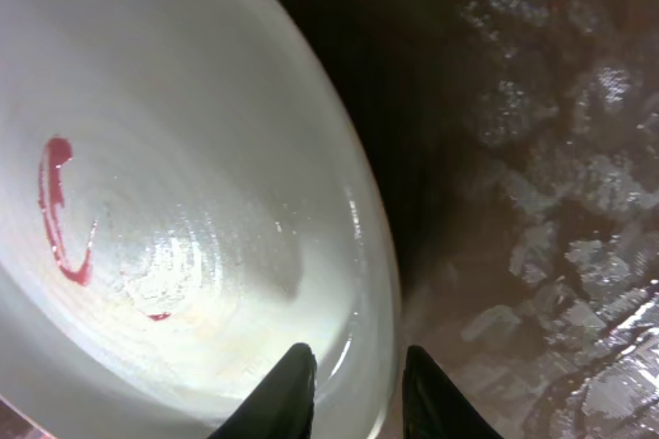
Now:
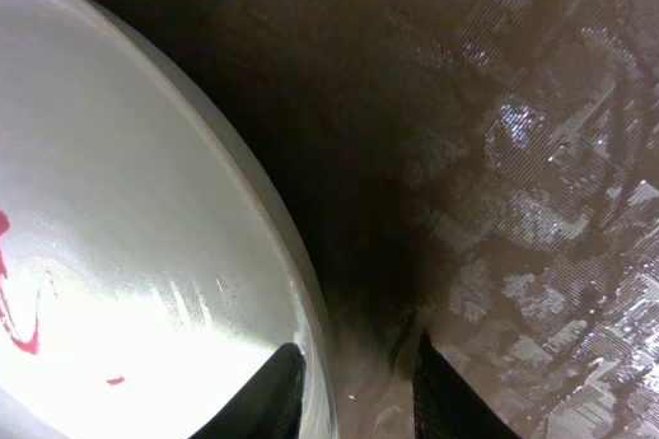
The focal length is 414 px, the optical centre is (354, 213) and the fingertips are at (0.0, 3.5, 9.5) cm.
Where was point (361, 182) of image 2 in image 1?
[440, 137]
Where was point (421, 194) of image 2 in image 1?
[500, 153]
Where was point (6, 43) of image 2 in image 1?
out of view
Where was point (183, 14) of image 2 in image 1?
out of view
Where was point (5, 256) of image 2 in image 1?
[64, 185]
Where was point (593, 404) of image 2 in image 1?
[638, 372]
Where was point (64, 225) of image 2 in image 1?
[126, 158]
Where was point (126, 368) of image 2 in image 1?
[171, 306]
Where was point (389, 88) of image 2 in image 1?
[484, 42]
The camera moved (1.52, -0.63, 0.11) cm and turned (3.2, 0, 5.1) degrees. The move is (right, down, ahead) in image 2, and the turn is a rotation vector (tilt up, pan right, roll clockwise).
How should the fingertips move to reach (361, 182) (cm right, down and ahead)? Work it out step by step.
Match in image 1: (440, 137)
Lens distortion: small
Without the rotation = (440, 137) rotated by (-3.2, 0, -5.1) degrees = (433, 153)
Shift in x = 433 - 361 = 72 px
Pixels from centre = 433 - 354 = 79 px
Depth = (focal length × move right - pixels from centre × move ahead) / shift = (414 × 1.52 - 79 × 0.11) / 72 = (629.28 - 8.69) / 72 = 620.59 / 72 = 8.6 cm
Right of the camera = (x - centre x) × depth / focal length = (361 - 354) × 8.6 / 414 = 0.1 cm
Down from the camera = (y - centre y) × depth / focal length = (182 - 213) × 8.6 / 414 = -0.6 cm
Offset = (right, down, depth) - fingertips = (0.1, -0.6, 8.6) - (0.0, 3.5, 9.5) = (0.1, -4.1, -0.9) cm
Is that point where the fingertips would close? no
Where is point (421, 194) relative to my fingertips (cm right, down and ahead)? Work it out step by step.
Match in image 1: (500, 153)
Lens distortion: small
Without the rotation = (500, 153) rotated by (-3.2, 0, -5.1) degrees = (494, 164)
Shift in x = 494 - 421 = 73 px
Pixels from centre = 494 - 354 = 140 px
Depth = (focal length × move right - pixels from centre × move ahead) / shift = (414 × 1.52 - 140 × 0.11) / 73 = (629.28 - 15.4) / 73 = 613.88 / 73 = 8.4 cm
Right of the camera = (x - centre x) × depth / focal length = (421 - 354) × 8.4 / 414 = 1.4 cm
Down from the camera = (y - centre y) × depth / focal length = (194 - 213) × 8.4 / 414 = -0.4 cm
Offset = (right, down, depth) - fingertips = (1.4, -0.4, 8.4) - (0.0, 3.5, 9.5) = (1.4, -3.9, -1.1) cm
Is that point where the fingertips would close? no
